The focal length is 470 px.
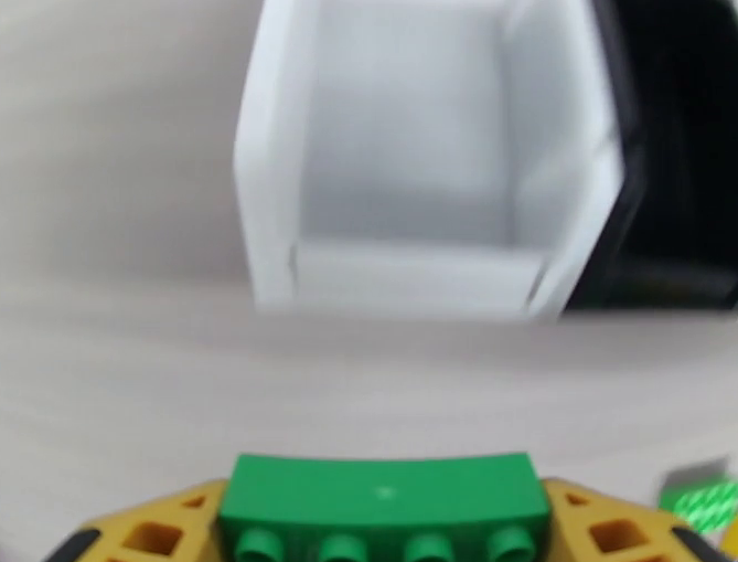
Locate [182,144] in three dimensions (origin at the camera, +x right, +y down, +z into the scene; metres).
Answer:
(-0.091, -0.067, 0.204)

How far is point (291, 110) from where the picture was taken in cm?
16.0

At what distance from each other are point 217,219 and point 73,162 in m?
0.095

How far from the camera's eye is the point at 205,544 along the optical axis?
0.062 metres

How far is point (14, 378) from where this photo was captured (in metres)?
0.187

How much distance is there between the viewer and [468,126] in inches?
8.33

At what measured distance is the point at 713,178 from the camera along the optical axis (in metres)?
0.197

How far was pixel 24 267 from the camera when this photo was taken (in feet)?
0.634

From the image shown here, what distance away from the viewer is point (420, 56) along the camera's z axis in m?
0.213

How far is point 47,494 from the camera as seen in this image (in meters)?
0.183

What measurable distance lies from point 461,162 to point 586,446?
6.05 inches

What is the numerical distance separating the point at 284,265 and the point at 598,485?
0.627 ft

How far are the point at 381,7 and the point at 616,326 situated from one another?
0.206m

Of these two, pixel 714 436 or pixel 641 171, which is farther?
pixel 714 436

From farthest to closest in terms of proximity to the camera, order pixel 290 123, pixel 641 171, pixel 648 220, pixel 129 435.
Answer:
pixel 648 220 → pixel 129 435 → pixel 290 123 → pixel 641 171

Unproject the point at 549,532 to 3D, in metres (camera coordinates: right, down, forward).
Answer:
(0.032, 0.045, 0.068)

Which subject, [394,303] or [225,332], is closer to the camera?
[394,303]

